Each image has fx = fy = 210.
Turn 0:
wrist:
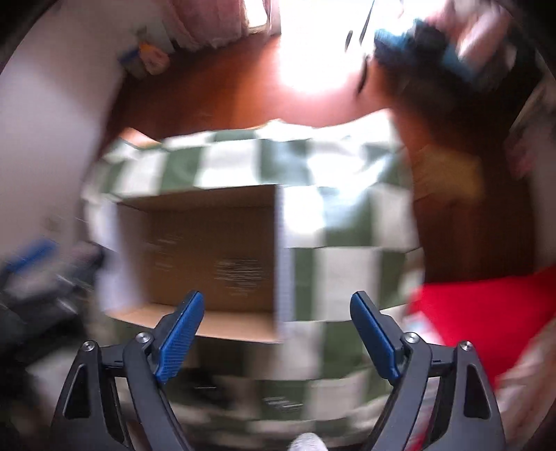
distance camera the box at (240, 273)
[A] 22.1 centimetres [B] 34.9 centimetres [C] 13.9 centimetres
A
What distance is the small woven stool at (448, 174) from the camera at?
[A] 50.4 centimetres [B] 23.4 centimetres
A
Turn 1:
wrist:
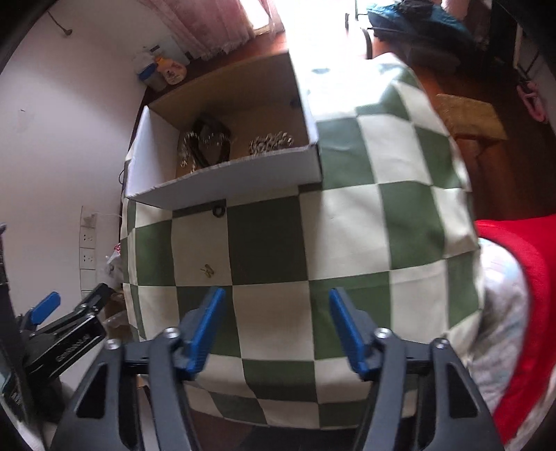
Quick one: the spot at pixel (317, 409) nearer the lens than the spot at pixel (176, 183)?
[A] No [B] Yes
A
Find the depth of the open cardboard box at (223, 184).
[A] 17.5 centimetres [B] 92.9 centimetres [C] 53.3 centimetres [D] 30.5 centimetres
A
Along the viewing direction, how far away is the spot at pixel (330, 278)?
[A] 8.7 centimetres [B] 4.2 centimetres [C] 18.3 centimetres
C
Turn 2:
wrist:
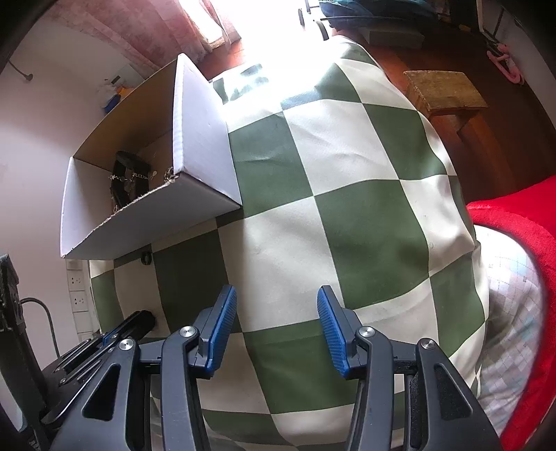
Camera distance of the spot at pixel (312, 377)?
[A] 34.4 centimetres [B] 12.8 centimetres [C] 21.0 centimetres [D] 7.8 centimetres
B
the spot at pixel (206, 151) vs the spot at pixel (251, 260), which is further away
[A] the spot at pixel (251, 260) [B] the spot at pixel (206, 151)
A
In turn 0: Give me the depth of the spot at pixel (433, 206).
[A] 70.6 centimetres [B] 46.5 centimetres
A
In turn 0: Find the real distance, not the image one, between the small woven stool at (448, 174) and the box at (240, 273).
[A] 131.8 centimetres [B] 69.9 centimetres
B
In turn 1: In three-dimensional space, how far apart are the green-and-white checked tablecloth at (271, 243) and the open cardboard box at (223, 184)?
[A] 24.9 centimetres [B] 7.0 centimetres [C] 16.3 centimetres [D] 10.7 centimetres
B
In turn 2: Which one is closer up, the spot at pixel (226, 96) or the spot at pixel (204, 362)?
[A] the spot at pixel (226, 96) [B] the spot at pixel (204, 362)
B
